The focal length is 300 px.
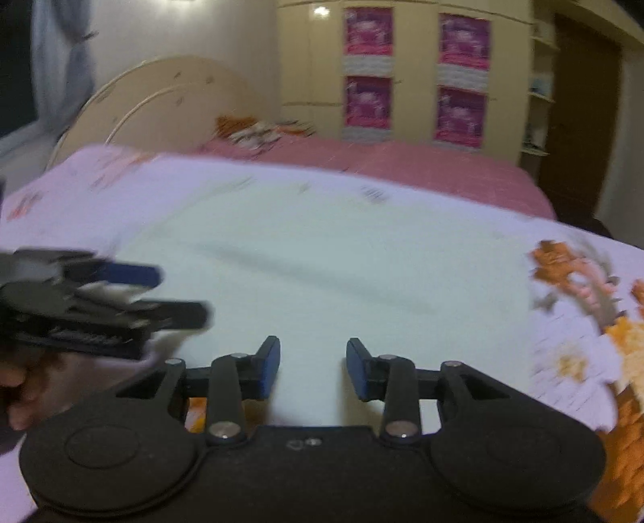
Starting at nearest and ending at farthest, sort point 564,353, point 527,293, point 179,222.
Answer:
point 564,353, point 527,293, point 179,222

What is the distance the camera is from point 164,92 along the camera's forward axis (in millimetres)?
1245

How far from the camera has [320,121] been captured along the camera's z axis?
7.821 ft

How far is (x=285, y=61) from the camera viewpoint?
2134 millimetres

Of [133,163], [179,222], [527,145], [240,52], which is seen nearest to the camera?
[179,222]

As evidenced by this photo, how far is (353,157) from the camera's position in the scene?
152.4cm

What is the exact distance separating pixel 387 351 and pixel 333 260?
11.0 cm

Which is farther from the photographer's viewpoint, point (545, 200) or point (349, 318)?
point (545, 200)

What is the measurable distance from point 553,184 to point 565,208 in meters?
0.299

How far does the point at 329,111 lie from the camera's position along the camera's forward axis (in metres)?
2.303

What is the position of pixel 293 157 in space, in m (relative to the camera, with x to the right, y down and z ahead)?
(-0.132, -0.655, 1.566)

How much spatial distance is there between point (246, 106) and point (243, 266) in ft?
6.911

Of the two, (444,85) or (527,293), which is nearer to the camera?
(527,293)

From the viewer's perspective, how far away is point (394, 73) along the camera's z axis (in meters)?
1.903

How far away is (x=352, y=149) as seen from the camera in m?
1.686

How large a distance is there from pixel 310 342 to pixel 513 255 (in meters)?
0.243

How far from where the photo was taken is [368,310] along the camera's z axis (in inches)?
9.07

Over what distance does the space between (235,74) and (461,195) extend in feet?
5.525

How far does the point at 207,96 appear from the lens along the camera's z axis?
1545 mm

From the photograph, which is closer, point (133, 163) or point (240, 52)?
point (133, 163)

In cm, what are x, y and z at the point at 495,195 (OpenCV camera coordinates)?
(75.2, -34.1, 107.8)

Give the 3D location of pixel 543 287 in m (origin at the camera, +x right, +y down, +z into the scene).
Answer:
(0.224, 0.010, 0.236)

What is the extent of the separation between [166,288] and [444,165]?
4.811 ft
